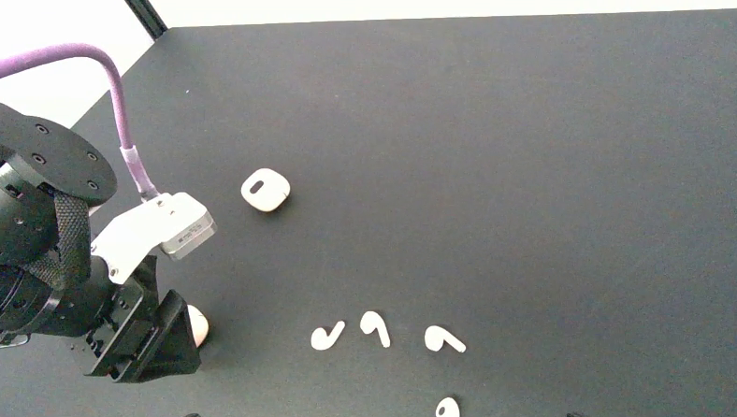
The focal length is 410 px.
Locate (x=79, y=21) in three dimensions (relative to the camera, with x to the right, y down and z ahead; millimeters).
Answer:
(-502, -326, 704)

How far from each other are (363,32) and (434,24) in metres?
0.108

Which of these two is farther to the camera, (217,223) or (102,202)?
(217,223)

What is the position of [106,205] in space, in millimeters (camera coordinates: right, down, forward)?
(-341, -4, 527)

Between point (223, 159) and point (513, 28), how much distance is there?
1.364 ft

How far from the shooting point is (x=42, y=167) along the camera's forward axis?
193 millimetres

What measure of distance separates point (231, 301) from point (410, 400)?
0.638 feet

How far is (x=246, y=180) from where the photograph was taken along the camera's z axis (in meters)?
0.454

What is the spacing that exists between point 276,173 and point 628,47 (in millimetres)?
427

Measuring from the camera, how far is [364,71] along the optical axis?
1.819 feet

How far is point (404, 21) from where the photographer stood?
1.983ft

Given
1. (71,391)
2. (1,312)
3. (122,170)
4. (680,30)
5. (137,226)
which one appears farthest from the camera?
(122,170)

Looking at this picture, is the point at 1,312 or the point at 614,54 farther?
the point at 614,54

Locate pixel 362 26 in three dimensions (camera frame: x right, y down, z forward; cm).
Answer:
(-0.9, -28.1, 62.4)

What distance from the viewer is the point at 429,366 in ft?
1.019

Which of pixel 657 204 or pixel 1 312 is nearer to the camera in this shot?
pixel 1 312

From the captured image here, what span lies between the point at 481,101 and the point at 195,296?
375mm

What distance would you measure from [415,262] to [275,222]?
0.162m

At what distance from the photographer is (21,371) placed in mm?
406

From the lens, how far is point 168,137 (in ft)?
1.906

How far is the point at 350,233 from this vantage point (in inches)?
15.84

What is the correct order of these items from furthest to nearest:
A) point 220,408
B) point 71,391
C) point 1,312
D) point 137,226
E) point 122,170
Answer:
point 122,170, point 71,391, point 220,408, point 137,226, point 1,312

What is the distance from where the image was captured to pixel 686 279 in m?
0.301
